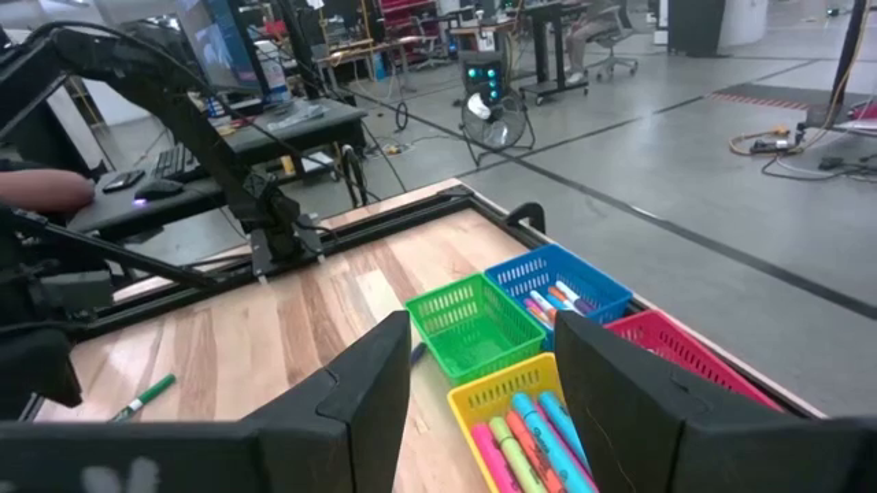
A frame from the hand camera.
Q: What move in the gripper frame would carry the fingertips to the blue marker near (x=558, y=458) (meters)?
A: The TCP reaches the blue marker near (x=558, y=458) after a tool-frame translation of 0.087 m to the right, 0.234 m down and 0.184 m forward.
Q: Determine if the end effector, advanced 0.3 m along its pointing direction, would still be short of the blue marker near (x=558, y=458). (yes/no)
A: No.
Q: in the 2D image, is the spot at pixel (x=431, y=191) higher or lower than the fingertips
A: The spot at pixel (x=431, y=191) is higher in the 2D image.
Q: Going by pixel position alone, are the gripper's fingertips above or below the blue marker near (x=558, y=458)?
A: In the picture, the gripper's fingertips are above the blue marker near (x=558, y=458).
